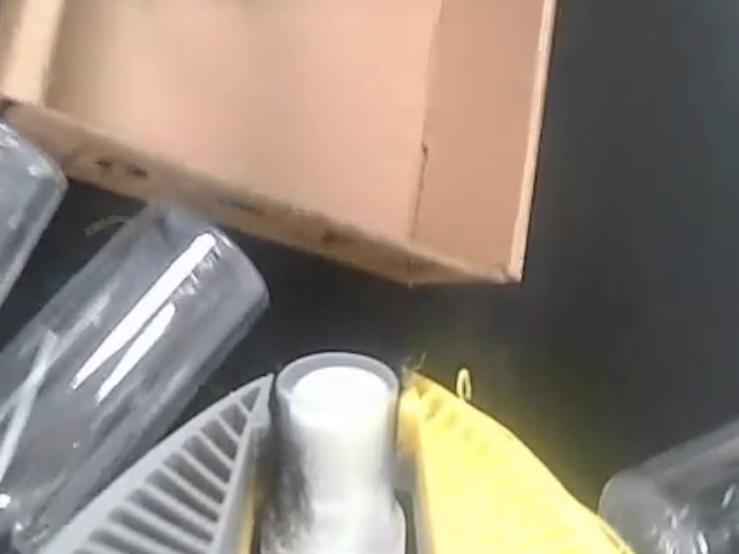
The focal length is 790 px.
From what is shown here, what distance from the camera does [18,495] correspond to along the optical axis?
0.662 feet

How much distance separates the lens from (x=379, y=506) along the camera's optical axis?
0.402ft

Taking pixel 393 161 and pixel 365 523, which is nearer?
pixel 365 523

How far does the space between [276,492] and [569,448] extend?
23.8 cm

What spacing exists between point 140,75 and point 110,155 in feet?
0.17

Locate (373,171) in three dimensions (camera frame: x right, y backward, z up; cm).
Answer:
(0.2, -29.3, 3.9)

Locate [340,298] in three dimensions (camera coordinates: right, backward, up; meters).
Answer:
(-0.010, -0.274, -0.008)

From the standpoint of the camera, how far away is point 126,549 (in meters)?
0.09

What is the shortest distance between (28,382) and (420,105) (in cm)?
17.6

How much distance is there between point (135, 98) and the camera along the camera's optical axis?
9.45 inches

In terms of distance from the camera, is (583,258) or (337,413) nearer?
(337,413)

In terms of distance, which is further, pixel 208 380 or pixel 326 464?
pixel 208 380

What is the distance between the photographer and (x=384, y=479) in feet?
0.40

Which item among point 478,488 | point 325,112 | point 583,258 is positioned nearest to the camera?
point 478,488

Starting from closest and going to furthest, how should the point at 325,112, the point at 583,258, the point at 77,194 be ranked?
the point at 77,194 → the point at 325,112 → the point at 583,258

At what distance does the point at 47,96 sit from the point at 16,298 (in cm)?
5.7

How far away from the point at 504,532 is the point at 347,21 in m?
0.23

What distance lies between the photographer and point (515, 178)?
27.5 centimetres

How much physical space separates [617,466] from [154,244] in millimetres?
238

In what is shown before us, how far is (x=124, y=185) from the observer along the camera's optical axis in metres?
0.22

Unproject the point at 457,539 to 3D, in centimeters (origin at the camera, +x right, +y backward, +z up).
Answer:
(1.1, -9.6, -3.2)

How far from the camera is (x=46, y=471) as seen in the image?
0.21 m

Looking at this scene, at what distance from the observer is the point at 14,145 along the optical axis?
0.617 ft
